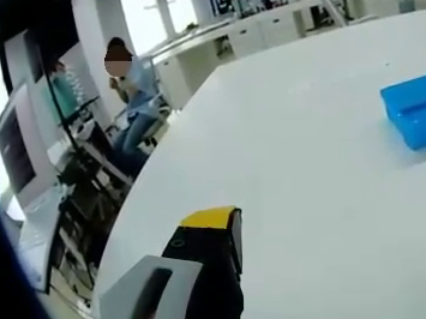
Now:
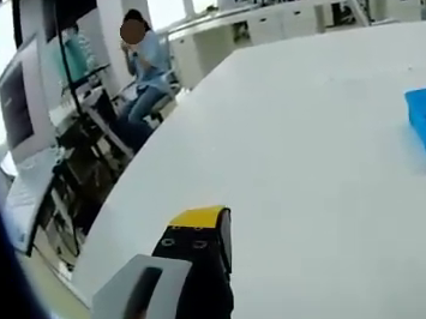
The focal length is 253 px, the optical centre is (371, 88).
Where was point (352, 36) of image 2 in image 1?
[332, 38]
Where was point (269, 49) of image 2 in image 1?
[252, 60]
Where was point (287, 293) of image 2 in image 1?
[288, 293]
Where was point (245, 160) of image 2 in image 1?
[238, 173]
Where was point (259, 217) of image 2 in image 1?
[256, 225]
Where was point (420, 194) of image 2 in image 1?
[404, 187]
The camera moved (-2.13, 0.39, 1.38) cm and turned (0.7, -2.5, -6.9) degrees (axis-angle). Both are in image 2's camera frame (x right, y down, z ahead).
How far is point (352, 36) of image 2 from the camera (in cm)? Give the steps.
In image 1: (332, 38)
Lens distortion: small
Without the rotation = (332, 38) rotated by (-0.7, 2.5, 6.9) degrees = (349, 38)
Shift in x = 349 − 352 = -3 px, too small to triangulate
Estimated depth ≈ 101.8 cm
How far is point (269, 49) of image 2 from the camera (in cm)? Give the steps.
In image 1: (252, 60)
Lens distortion: too large to triangulate
Estimated depth ≈ 98.7 cm
